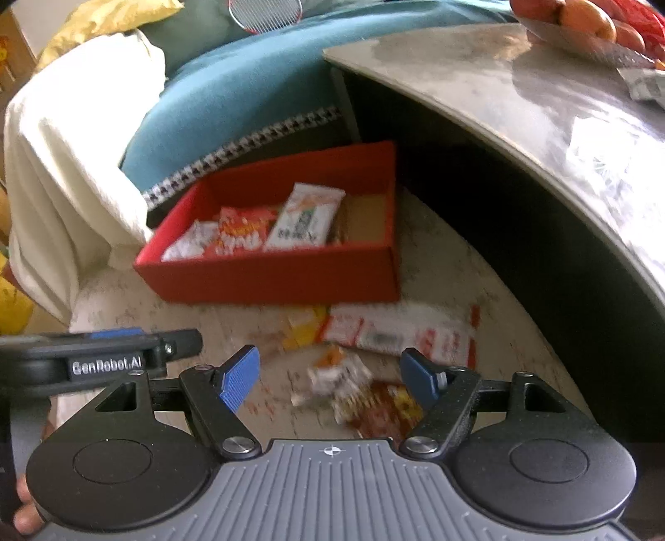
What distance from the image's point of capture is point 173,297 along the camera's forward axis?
337mm

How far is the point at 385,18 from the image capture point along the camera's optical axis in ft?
1.308

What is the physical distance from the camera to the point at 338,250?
232mm

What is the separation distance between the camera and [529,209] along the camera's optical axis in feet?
0.559

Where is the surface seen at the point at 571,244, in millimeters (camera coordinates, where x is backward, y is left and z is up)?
(-142, -143, 23)

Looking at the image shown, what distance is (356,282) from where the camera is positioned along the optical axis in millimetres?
255

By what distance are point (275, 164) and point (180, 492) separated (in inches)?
15.31

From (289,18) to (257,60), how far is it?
484 millimetres

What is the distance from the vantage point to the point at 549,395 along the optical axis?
0.224 ft

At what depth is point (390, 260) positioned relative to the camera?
0.754 feet

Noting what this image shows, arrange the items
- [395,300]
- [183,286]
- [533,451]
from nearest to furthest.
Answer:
[533,451] → [395,300] → [183,286]

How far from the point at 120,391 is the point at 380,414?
0.184m

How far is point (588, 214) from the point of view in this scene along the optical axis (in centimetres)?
11.2

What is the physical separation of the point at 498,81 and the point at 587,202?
16.3 cm

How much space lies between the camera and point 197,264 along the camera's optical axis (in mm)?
276

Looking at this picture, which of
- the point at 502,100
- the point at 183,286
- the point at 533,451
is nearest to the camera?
the point at 533,451

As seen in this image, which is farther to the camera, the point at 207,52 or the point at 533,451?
the point at 207,52

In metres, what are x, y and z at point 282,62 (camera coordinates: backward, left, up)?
(-0.355, 0.066, 0.311)

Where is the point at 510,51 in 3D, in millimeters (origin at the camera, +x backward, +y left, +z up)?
(-249, -218, 279)

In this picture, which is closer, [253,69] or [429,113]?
[429,113]

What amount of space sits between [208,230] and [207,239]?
0.019 m

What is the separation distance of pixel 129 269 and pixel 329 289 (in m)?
0.351

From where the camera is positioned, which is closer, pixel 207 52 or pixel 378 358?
pixel 378 358
